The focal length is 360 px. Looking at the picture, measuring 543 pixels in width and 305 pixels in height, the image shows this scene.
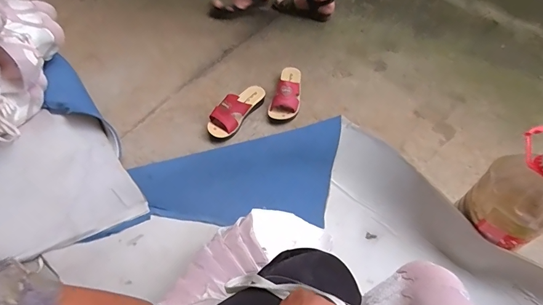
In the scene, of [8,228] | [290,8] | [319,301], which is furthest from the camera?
[290,8]

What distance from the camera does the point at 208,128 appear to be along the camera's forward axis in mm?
1025

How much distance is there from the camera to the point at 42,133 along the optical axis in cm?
97.7

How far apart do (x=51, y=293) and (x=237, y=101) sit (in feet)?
2.766

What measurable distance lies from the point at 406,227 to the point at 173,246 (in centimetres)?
56.0

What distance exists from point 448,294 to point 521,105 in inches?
44.34

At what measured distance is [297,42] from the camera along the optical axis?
4.289 ft

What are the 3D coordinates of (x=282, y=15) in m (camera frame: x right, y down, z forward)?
(0.043, -0.552, 1.445)

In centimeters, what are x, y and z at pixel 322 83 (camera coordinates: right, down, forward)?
(16.8, -22.6, 118.2)

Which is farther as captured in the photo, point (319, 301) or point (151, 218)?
point (151, 218)

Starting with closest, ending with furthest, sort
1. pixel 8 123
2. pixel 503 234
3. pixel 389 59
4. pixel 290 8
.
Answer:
pixel 503 234 < pixel 8 123 < pixel 389 59 < pixel 290 8

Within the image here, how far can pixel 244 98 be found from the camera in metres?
1.089

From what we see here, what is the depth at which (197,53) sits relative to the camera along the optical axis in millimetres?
1290

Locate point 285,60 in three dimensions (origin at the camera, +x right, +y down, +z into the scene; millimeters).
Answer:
(47, -314, 1224)

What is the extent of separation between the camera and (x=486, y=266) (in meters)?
0.803

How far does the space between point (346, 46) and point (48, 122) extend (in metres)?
0.997

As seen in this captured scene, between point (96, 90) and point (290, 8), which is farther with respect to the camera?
point (290, 8)

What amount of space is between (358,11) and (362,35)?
0.552 ft

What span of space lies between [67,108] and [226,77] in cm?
46.9

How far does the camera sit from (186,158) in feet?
3.089

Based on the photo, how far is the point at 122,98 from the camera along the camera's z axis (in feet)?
3.666

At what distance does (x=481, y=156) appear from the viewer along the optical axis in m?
1.041

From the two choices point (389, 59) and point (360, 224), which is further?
point (389, 59)
